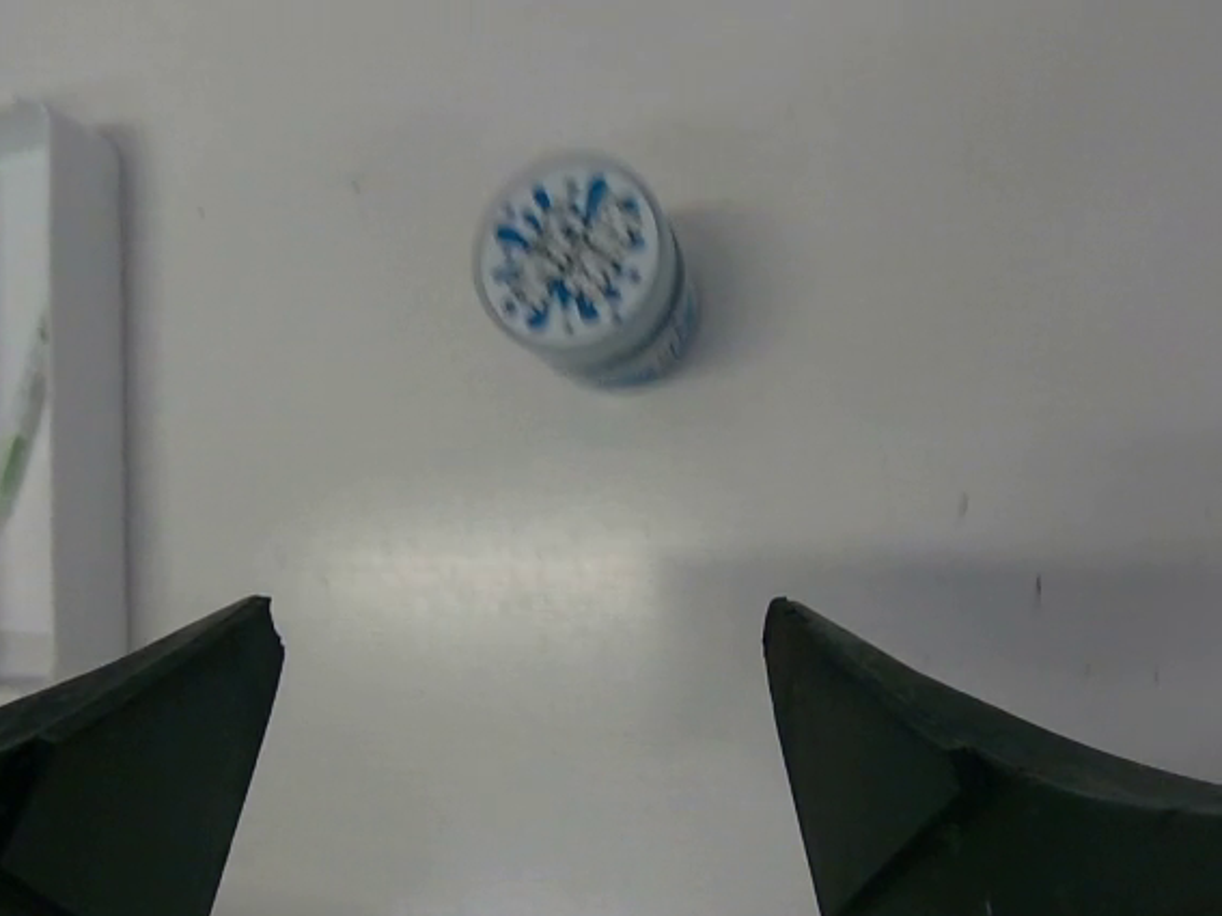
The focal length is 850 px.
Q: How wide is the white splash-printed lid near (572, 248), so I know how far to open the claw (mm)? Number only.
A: 63
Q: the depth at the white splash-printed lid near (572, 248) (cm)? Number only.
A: 26
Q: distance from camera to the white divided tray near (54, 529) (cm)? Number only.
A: 36
